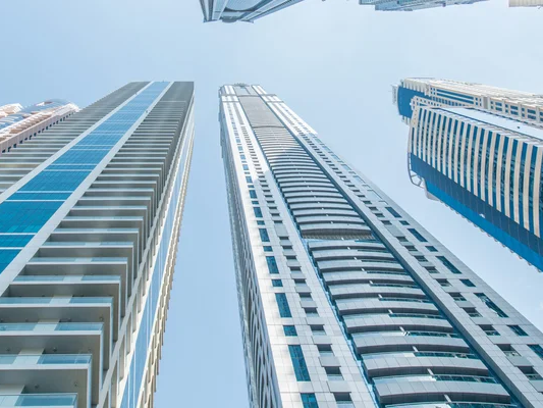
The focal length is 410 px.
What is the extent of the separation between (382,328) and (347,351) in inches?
250

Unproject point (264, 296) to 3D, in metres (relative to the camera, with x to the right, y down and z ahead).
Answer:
(-0.94, 12.21, 54.56)

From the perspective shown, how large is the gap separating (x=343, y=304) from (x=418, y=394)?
15.3 m

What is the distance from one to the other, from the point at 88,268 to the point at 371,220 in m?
55.2

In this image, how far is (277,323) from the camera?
49438mm

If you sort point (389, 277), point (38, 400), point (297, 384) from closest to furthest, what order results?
point (38, 400)
point (297, 384)
point (389, 277)

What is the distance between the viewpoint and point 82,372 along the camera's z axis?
25.5 meters

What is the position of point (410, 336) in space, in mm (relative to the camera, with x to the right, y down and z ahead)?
(16141, 15376, 48087)

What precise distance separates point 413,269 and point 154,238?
40170 millimetres

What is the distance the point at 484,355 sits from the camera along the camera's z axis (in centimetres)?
4637

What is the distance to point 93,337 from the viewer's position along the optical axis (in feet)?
93.2

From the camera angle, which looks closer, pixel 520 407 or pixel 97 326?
pixel 97 326

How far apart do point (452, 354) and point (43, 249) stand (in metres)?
46.7

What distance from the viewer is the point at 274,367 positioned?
141 ft

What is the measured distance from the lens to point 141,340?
50.7 meters

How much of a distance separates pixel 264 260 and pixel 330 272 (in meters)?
10.2

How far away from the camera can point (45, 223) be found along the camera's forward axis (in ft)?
166

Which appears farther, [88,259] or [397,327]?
[397,327]

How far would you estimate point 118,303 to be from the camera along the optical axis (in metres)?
35.6

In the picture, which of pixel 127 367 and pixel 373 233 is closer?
pixel 127 367

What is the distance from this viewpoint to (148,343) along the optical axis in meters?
57.2

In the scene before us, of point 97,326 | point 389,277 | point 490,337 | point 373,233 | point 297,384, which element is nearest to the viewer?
point 97,326

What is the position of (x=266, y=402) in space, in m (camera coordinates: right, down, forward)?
(-0.65, 25.61, 53.27)
